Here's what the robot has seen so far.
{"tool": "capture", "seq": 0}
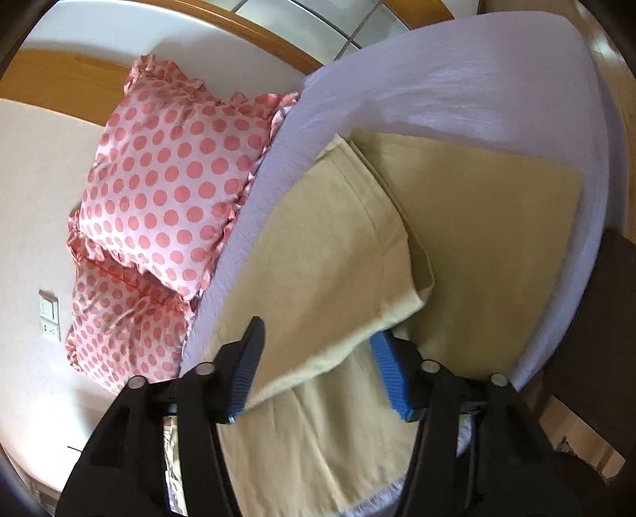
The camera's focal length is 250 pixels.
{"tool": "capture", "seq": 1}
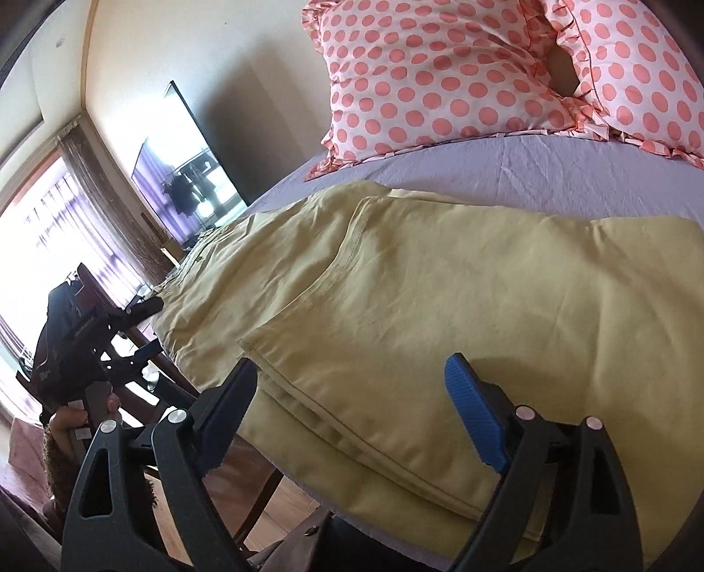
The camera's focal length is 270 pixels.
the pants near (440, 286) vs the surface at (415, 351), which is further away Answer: The pants near (440, 286)
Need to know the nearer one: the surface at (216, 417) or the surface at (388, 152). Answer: The surface at (216, 417)
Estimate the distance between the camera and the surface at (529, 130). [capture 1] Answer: 27.0 cm
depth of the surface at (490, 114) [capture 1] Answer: 28.2 cm
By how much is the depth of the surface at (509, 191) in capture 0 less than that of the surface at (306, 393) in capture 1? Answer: 5.3 cm
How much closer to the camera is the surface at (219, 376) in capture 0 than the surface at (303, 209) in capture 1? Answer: 23.6 cm
